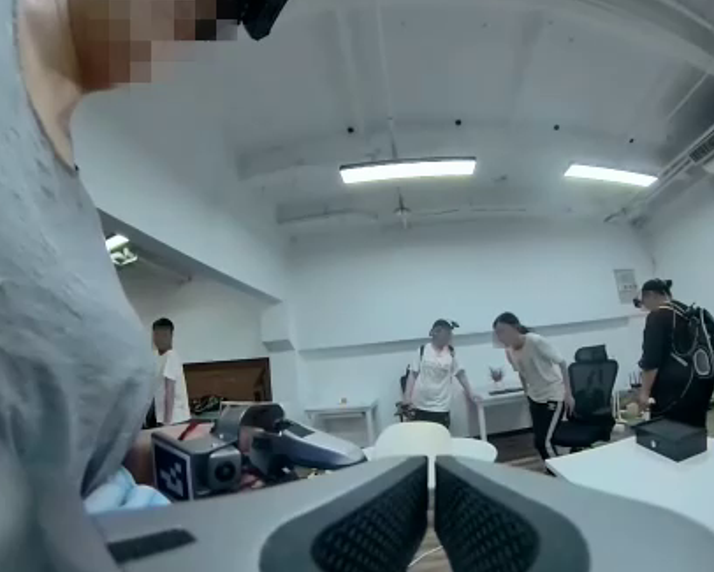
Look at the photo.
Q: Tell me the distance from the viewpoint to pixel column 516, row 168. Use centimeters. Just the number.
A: 259.7
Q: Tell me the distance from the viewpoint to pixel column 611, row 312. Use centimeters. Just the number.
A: 257.0
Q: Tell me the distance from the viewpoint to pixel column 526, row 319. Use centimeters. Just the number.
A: 285.9
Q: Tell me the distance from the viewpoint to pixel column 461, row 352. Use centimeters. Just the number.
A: 298.0
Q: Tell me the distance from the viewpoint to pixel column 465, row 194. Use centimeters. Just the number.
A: 303.9
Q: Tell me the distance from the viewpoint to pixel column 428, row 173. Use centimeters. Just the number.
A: 218.3
